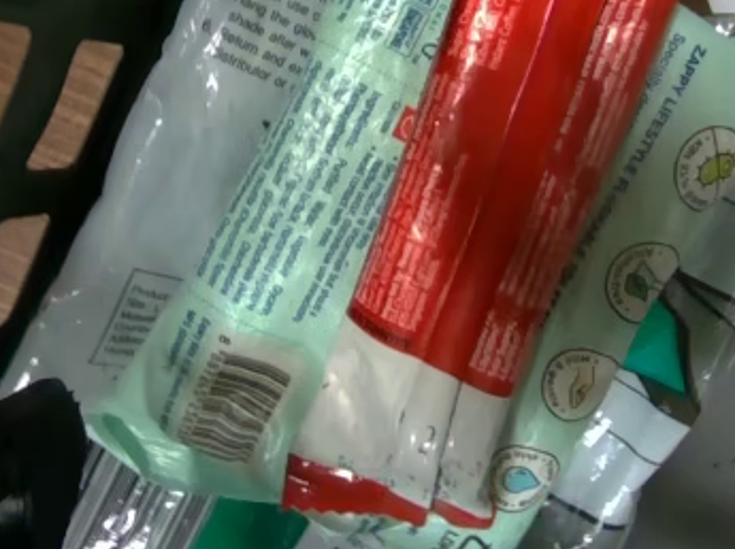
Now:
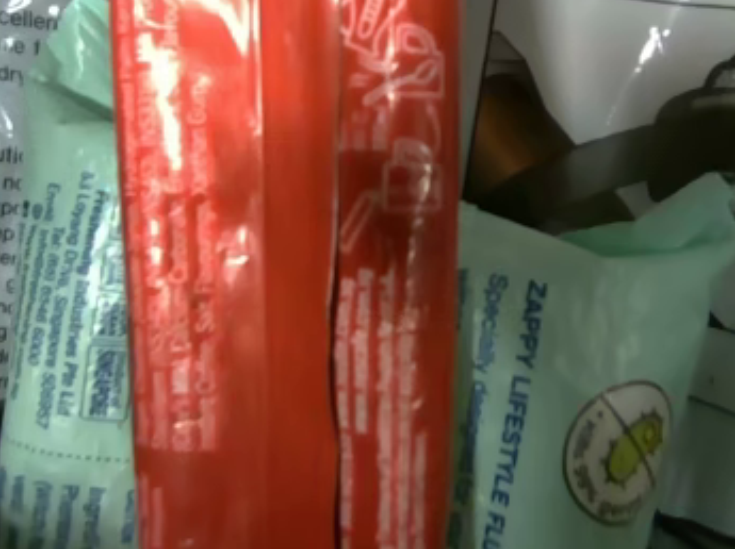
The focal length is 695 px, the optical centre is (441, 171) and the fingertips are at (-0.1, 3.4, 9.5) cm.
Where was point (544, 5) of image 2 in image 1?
out of view
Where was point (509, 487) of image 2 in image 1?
[638, 164]
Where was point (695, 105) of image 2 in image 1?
out of view
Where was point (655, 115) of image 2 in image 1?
out of view
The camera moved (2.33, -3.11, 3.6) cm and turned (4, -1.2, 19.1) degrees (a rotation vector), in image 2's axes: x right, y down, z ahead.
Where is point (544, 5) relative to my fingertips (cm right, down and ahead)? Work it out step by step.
In image 1: out of view, so can't triangulate
Estimated depth ≈ 8.6 cm
Right of the camera = (x − centre x) × depth / focal length = (544 − 441) × 8.6 / 695 = 1.3 cm
Down from the camera = (y − centre y) × depth / focal length = (5 − 171) × 8.6 / 695 = -2.1 cm
Offset = (right, down, depth) − fingertips = (1.3, -2.1, 8.6) − (-0.1, 3.4, 9.5) = (1.4, -5.5, -0.9) cm
Would closing now pinch that exact spot? no
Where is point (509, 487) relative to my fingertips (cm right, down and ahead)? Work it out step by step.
In image 1: (638, 164)
Lens distortion: small
Corrected for the turn = (638, 164) rotated by (-4, 1.2, -19.1) degrees = (648, 145)
Shift in y = 145 − 487 = -342 px
Pixels from centre = 145 − 171 = -26 px
Depth = (focal length × move down − pixels from centre × move ahead) / shift = (695 × (-3.11) − (-26) × 3.6) / (-342) = (-2161.45 − (-93.6)) / (-342) = -2067.85 / (-342) = 6.0 cm
Right of the camera = (x − centre x) × depth / focal length = (509 − 441) × 6.0 / 695 = 0.6 cm
Down from the camera = (y − centre y) × depth / focal length = (487 − 171) × 6.0 / 695 = 2.7 cm
Offset = (right, down, depth) − fingertips = (0.6, 2.7, 6.0) − (-0.1, 3.4, 9.5) = (0.7, -0.7, -3.5) cm
Would closing now pinch that exact spot? no
